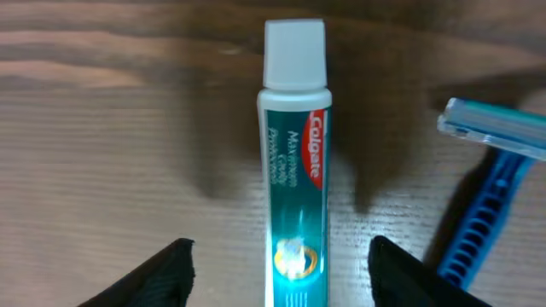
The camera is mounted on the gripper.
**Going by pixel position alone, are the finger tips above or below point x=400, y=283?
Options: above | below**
above

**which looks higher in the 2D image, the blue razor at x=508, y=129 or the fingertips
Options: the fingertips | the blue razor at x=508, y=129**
the blue razor at x=508, y=129

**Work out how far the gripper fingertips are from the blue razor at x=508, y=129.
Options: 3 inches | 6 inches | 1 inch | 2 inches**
3 inches

